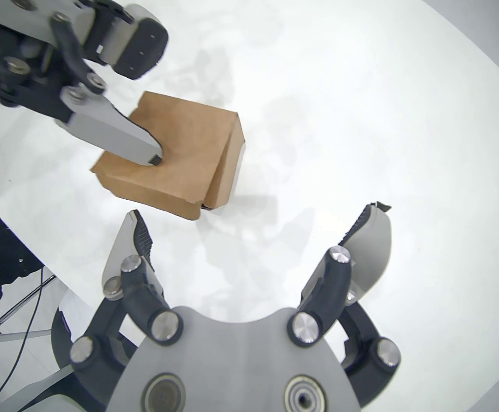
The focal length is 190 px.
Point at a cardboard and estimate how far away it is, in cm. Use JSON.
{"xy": [201, 139], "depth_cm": 13.8}
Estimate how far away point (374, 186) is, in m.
0.213
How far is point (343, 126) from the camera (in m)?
0.212
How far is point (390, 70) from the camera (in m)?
0.199
